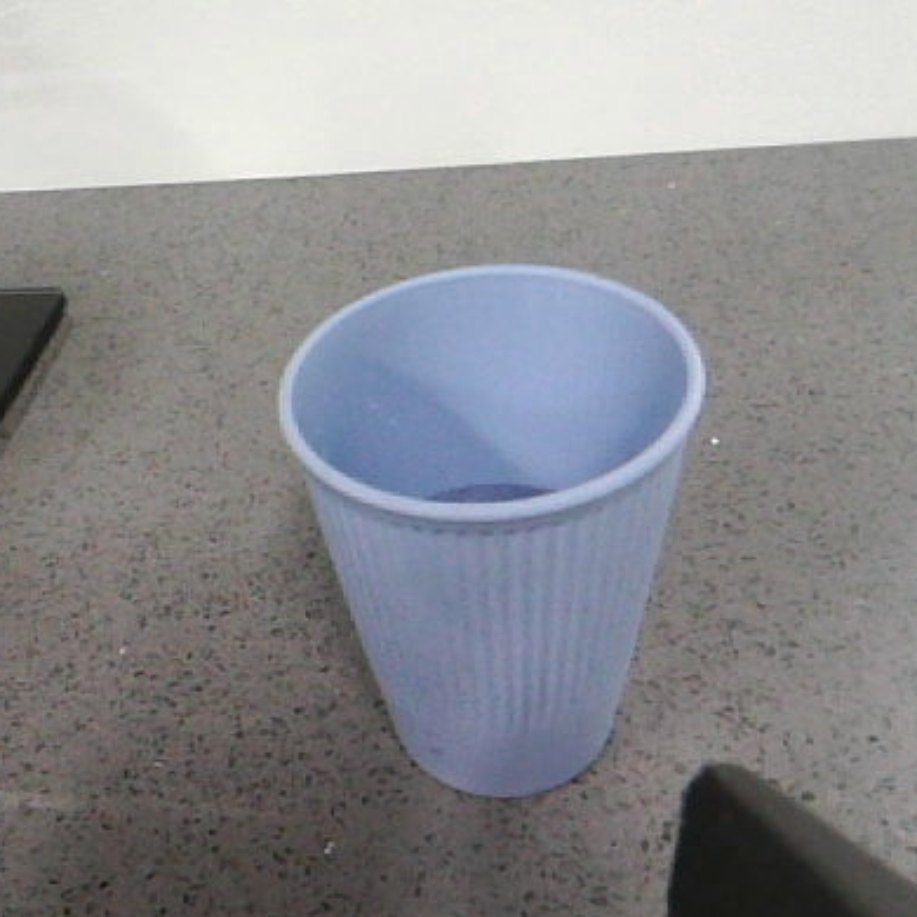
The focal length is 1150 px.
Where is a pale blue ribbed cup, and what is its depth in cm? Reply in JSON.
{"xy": [532, 393], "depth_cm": 26.6}
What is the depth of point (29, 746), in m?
0.32
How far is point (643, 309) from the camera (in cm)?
23.9
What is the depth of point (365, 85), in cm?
50.8
